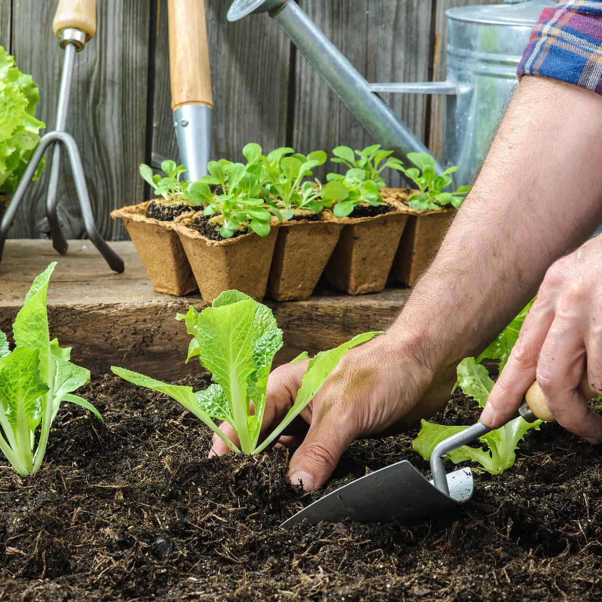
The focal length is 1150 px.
Between the metal tool shaft located at (461, 443) and the peat pot located at (158, 250), the lens is nearest to the metal tool shaft.
A grasp on the peat pot located at (158, 250) requires a jaw opening of about 5 centimetres.
The distance from the peat pot located at (158, 250) to the green seedling sprout located at (241, 369) is 21 centimetres.
From the lens, the metal garden trowel is about 61 centimetres away.
The Euclidean distance from the metal tool shaft located at (461, 443) to the metal garden trowel located at (457, 485) measures 2 centimetres.
Along the camera's viewing axis, the green seedling sprout located at (241, 369) is 64 centimetres out.
